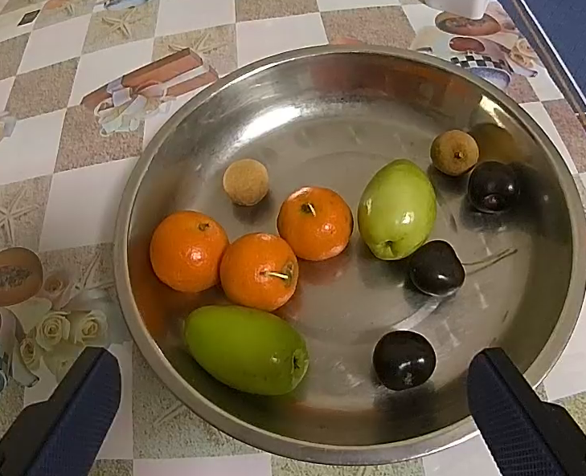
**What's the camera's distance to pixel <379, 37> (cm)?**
33.6 centimetres

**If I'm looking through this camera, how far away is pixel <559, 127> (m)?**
0.280 metres

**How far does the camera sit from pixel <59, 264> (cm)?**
26.8 centimetres

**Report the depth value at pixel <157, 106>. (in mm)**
322 millimetres

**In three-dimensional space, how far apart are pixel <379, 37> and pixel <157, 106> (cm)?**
16.7 centimetres

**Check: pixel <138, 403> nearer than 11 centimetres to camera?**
nope

